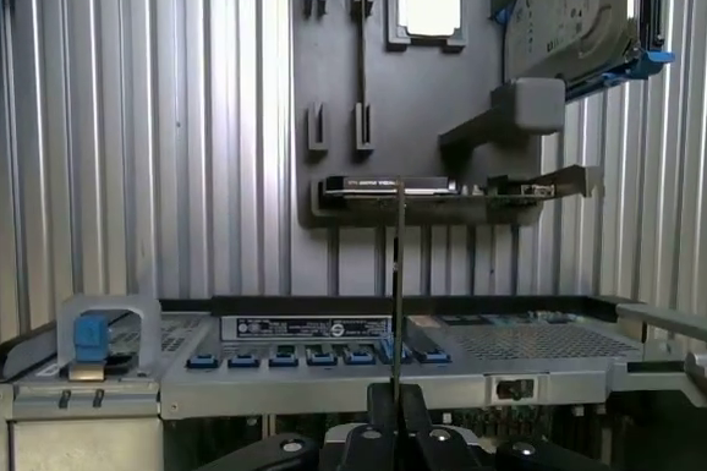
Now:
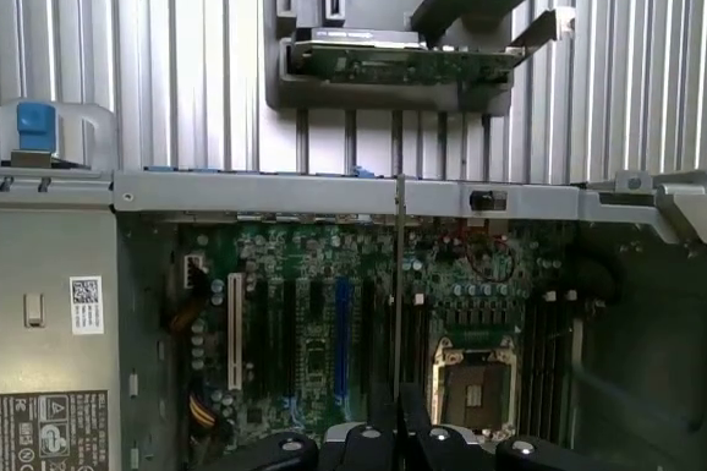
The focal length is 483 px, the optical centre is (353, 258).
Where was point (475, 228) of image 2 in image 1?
hidden
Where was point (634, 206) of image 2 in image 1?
[663, 373]
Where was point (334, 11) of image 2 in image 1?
[365, 140]
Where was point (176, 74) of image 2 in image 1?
[213, 201]
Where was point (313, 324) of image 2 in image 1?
hidden
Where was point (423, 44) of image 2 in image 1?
[452, 187]
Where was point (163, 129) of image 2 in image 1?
[200, 253]
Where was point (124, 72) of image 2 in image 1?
[164, 202]
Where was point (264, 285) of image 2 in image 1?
hidden
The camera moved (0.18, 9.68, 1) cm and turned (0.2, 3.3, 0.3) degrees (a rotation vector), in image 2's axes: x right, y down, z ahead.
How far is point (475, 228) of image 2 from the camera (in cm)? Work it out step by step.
Match in image 1: hidden, so can't triangulate
Depth ~ 39.9 cm
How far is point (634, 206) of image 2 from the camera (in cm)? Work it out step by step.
Match in image 1: (663, 373)
Lens distortion: small
With the camera's turn undone = (663, 373) rotated by (-0.2, -3.3, -0.3) degrees = (626, 369)
Parallax in y = 369 - 206 = 163 px
Pixels from centre = 369 - 258 = 111 px
Depth = (focal length * move down - pixels from centre * move ahead) / parallax = (483 * 9.68 - 111 * 1) / 163 = (4675.44 - 111) / 163 = 4564.44 / 163 = 28.0 cm
